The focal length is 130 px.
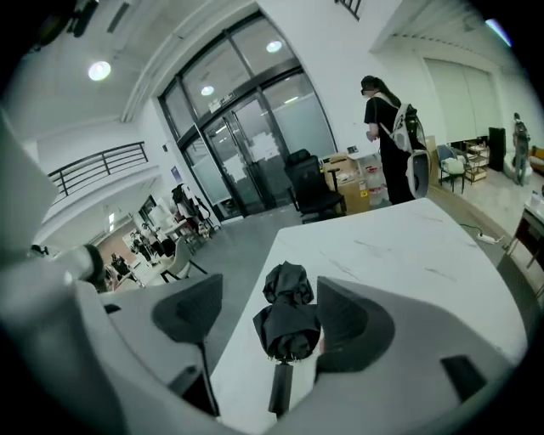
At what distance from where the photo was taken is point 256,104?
2.055 m

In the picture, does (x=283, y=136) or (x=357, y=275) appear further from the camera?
(x=283, y=136)

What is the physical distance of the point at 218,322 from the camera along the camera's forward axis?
41.76 inches

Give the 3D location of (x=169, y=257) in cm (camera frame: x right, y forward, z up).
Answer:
(-251.5, 262.3, -104.8)

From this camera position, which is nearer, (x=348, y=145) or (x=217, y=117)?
(x=348, y=145)

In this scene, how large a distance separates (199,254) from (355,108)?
4134 millimetres

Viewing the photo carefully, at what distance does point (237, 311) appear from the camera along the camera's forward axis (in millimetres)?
1126

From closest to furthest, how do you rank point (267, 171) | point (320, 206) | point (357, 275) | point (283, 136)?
point (357, 275), point (320, 206), point (283, 136), point (267, 171)

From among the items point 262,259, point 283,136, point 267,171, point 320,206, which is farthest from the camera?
point 267,171

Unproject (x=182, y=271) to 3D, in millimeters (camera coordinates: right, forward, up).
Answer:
(-1069, 1299, -685)

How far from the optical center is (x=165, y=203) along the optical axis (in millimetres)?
3325

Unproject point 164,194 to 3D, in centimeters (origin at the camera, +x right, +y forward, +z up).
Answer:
(-358.0, 357.7, 67.2)

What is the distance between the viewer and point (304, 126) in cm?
208.9

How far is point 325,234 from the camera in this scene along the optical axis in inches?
18.84

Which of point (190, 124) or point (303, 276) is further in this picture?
point (190, 124)

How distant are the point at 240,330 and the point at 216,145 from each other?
3.354 metres

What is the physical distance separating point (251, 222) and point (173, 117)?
12.213 feet

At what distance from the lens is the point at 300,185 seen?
184.5 cm

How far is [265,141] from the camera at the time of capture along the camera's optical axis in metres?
2.405

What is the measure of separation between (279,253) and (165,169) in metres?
4.301

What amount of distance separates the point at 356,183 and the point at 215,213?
3.606 metres

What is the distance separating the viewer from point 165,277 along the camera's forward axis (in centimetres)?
110.5

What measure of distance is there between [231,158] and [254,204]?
1249 mm
